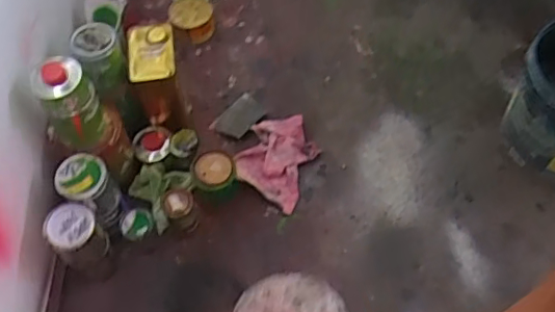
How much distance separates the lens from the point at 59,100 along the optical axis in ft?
3.89

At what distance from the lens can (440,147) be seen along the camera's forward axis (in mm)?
1585

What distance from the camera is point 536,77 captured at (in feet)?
4.35

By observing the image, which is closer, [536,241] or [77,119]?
[77,119]

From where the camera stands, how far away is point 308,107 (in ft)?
5.21

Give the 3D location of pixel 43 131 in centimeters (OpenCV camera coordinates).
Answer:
(-48.0, -5.0, 119.3)

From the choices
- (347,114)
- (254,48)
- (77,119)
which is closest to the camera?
(77,119)

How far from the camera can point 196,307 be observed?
1.37 m

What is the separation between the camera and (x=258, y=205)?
1.46 m

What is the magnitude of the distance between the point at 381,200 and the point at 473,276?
0.928 feet

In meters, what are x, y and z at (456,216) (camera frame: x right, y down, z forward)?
(0.453, 0.154, 1.470)

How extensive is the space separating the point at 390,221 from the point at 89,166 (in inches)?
28.72

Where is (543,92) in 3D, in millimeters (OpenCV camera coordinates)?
(599, -144, 1312)

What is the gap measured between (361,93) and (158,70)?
593 millimetres

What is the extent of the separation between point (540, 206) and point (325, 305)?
126.4 cm

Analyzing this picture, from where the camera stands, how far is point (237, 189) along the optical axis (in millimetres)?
1451

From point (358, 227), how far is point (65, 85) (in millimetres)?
753

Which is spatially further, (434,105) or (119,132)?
(434,105)

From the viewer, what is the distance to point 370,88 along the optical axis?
168.7cm

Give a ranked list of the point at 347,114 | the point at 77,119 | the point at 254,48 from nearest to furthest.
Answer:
the point at 77,119, the point at 347,114, the point at 254,48

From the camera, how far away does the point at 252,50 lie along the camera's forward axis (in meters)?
1.84

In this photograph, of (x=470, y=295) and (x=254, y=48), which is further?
(x=254, y=48)

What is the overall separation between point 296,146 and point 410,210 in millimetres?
335
